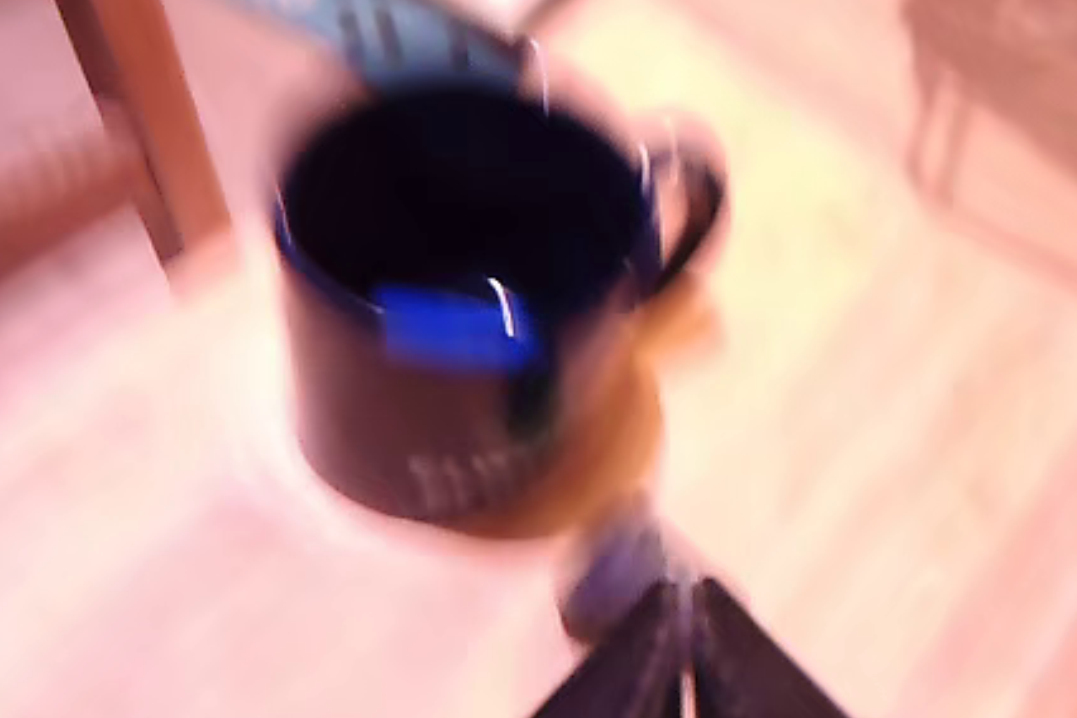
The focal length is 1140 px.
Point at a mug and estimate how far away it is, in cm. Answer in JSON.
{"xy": [468, 238], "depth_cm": 29.2}
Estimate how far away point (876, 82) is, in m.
1.410
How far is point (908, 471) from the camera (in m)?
0.338
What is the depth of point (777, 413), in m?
0.339
